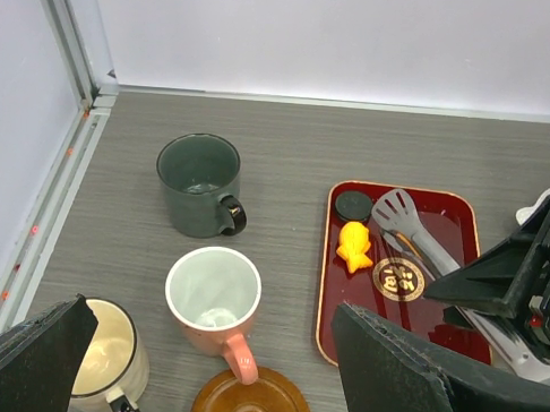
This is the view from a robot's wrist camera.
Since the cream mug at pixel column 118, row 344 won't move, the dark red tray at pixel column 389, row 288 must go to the left in the image to meet it.
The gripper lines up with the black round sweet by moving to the right.
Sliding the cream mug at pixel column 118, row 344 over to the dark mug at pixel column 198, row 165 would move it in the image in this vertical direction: up.
